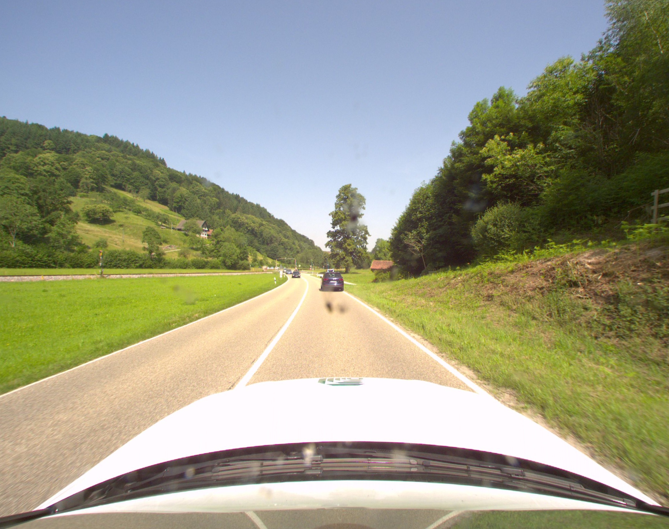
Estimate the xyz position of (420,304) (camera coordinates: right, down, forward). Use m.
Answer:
(3.31, 1.55, 10.66)

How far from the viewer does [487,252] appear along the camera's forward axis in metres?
17.0

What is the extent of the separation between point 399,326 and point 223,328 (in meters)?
4.98

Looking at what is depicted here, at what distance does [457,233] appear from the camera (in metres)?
25.9

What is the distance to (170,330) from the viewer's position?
7780mm

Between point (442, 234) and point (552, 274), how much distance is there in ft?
60.0

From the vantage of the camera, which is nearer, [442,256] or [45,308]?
[45,308]

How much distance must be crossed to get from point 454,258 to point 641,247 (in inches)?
1309

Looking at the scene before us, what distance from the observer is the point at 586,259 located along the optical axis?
750 centimetres

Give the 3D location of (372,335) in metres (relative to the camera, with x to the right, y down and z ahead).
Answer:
(0.94, 1.72, 6.74)

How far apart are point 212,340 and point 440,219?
24143 mm

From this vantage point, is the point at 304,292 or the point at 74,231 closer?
the point at 304,292

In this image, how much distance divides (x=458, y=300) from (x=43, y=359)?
10.8 metres

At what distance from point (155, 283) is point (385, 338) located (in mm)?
45219

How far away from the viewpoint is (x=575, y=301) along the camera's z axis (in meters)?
6.37

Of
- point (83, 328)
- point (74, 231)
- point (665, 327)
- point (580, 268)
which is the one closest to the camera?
point (665, 327)

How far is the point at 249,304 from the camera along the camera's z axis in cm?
1386

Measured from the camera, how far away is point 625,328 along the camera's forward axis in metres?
5.14

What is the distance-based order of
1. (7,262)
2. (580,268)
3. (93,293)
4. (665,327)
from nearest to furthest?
(665,327) < (580,268) < (93,293) < (7,262)

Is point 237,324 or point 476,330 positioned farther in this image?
point 237,324

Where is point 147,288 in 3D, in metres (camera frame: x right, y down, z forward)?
(-22.08, 2.80, 32.99)

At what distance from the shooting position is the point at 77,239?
76147 mm

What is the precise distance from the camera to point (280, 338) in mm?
6475
